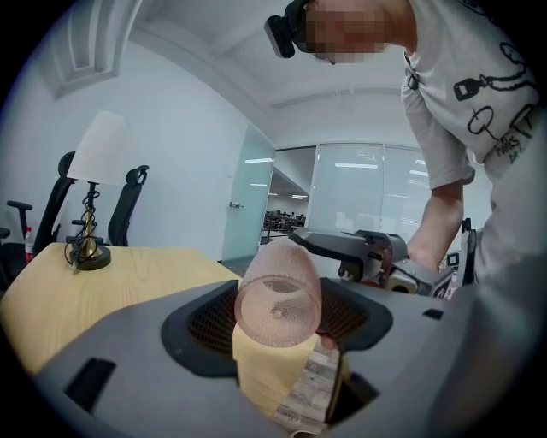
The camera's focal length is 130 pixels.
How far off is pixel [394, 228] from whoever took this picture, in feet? 5
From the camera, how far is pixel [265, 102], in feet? 7
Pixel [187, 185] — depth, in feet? 4
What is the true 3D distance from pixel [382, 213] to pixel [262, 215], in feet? 7
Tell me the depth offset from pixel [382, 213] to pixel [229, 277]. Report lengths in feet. -4
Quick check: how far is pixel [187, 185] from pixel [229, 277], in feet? 5
